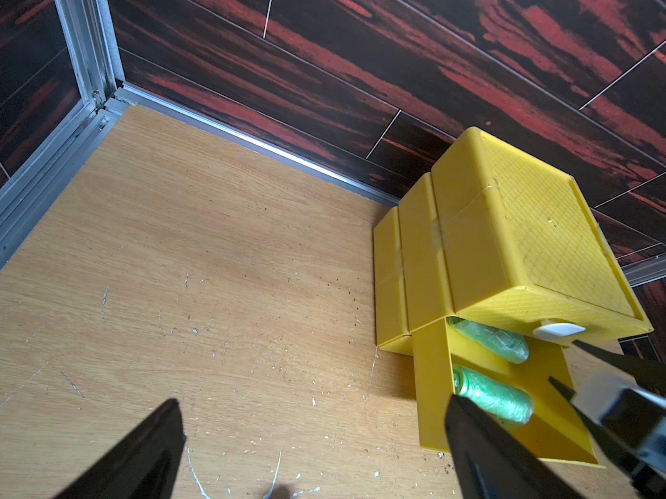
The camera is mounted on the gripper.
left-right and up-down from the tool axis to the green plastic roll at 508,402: 21.8 centimeters to the right; 19.2 centimeters down
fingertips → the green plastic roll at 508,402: 32.4 centimeters
